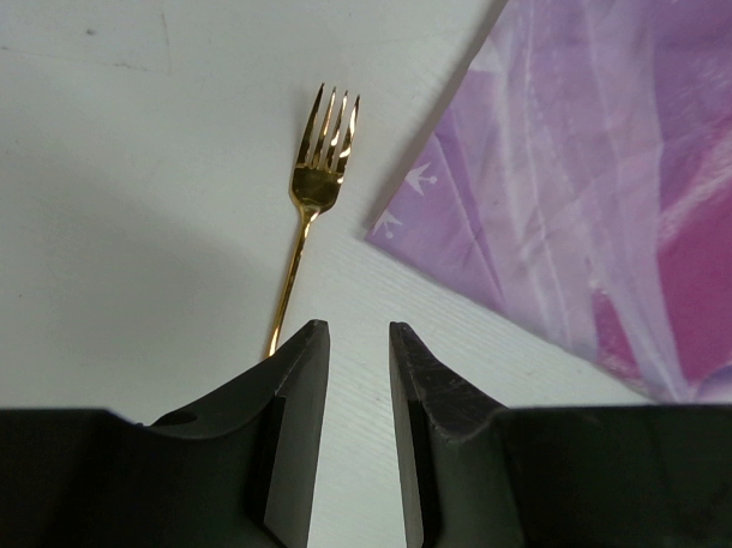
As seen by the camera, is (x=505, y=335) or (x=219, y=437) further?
(x=505, y=335)

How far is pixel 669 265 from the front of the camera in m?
0.24

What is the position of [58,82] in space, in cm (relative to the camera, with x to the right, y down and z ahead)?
(-13.5, -8.4, 20.7)

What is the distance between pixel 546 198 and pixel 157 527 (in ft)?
0.73

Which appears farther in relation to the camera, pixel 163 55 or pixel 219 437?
pixel 163 55

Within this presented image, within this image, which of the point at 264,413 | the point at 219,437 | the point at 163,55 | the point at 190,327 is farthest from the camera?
the point at 190,327

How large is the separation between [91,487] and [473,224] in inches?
8.26

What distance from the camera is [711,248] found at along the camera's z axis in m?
0.24

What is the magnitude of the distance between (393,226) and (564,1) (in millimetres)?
128

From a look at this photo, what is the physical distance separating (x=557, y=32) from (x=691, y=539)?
0.23m

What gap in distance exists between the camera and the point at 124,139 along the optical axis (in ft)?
0.71

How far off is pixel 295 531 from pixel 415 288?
0.16 metres

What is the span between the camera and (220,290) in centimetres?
23.6

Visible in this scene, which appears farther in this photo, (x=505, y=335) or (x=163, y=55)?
(x=505, y=335)

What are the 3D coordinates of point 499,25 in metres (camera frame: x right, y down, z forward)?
(0.061, -0.112, 0.211)

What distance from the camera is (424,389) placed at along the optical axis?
8.9 cm

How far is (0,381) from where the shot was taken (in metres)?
0.24

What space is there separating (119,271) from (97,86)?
8.4cm

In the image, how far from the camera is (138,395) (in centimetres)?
24.7

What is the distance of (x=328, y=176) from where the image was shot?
22.4cm

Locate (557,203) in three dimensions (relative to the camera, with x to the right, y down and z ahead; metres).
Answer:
(0.095, -0.035, 0.230)

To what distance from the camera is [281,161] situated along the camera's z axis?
223 mm

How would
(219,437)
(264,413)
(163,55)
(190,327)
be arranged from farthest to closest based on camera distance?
(190,327) > (163,55) > (264,413) > (219,437)
